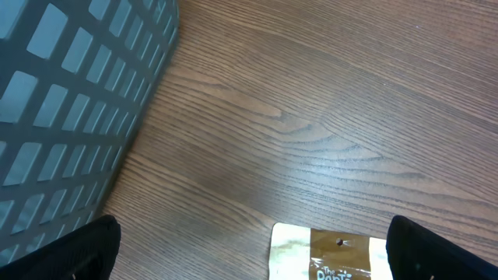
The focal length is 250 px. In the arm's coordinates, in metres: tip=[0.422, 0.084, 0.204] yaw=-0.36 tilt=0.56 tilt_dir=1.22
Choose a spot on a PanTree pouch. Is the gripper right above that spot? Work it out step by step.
PanTree pouch: pixel (313, 253)
Spot straight below the gripper: (249, 186)
Error right in the picture ≈ 0.072 m
Error up in the picture ≈ -0.073 m
Picture right, in the arm's axes = (cos(yaw), sin(yaw)) = (cos(-0.36), sin(-0.36)) = (0.936, -0.352)
Picture up, in the arm's axes = (-sin(yaw), cos(yaw)) = (0.352, 0.936)
Move = error right × picture right + error up × picture up = 0.072 × (0.936, -0.352) + (-0.073) × (0.352, 0.936) = (0.042, -0.094) m
Target = tip + move = (0.422, 0.084) + (0.042, -0.094) = (0.464, -0.010) m
Distance to move = √(0.042² + (-0.094)²) = 0.103 m
Lined up (within 0.02 m)? 0.103 ≥ 0.02, so no
